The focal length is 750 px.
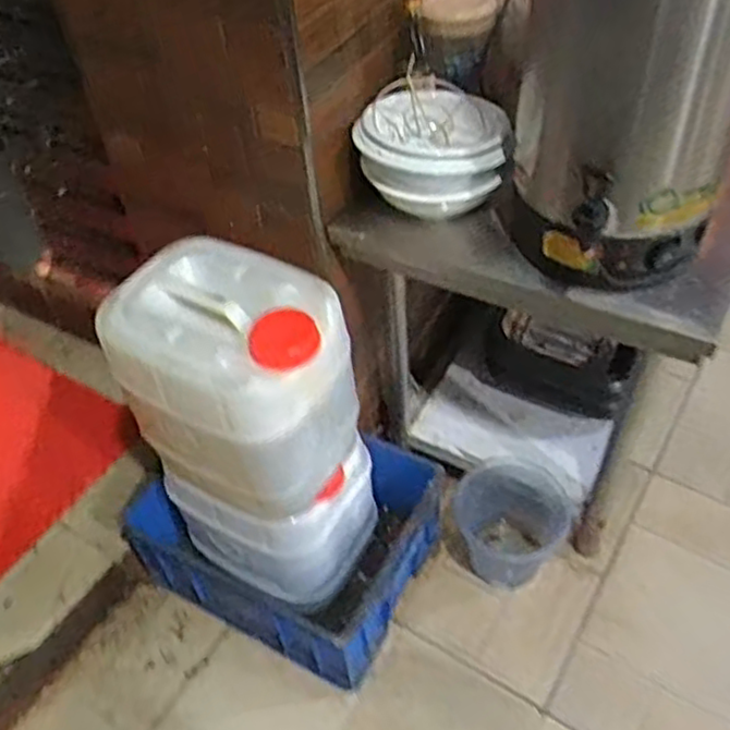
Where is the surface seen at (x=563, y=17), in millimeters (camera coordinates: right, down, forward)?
(240, -418, 881)

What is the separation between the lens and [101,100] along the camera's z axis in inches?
50.24

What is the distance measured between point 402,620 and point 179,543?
0.474 m

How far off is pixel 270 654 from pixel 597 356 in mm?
893

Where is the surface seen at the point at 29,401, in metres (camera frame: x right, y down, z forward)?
(-0.806, 0.086, 1.802)

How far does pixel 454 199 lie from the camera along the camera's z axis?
1.085 metres

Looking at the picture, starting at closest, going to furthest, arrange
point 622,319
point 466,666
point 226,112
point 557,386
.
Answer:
point 622,319, point 226,112, point 466,666, point 557,386

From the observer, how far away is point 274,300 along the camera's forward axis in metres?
1.160

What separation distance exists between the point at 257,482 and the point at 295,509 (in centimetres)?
13.7

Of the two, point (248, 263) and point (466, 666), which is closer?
point (248, 263)

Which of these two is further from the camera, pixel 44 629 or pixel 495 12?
pixel 44 629

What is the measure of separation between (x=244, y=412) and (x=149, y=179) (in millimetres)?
532

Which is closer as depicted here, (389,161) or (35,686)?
(389,161)

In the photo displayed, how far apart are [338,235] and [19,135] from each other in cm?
89.2

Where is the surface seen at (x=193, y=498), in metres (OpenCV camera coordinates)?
(-0.312, 0.242, 1.371)

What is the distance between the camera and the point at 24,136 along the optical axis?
1.617m

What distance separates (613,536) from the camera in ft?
5.019

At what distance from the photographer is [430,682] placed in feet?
4.601

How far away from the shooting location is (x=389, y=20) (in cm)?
113.7

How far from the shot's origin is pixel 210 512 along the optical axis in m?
1.366

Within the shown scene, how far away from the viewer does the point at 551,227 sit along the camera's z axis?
1.017 m

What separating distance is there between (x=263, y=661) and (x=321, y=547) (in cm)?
26.9

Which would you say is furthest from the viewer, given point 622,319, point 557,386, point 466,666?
point 557,386
